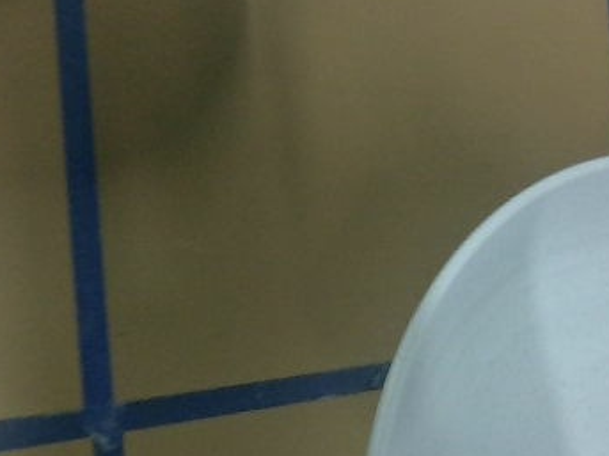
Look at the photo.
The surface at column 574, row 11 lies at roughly 36.8 cm from the camera.
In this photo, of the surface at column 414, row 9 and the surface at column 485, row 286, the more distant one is the surface at column 414, row 9.
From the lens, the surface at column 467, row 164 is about 33.8 cm away.
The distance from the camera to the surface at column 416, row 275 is 32.3 cm.
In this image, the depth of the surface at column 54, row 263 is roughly 26.7 cm.
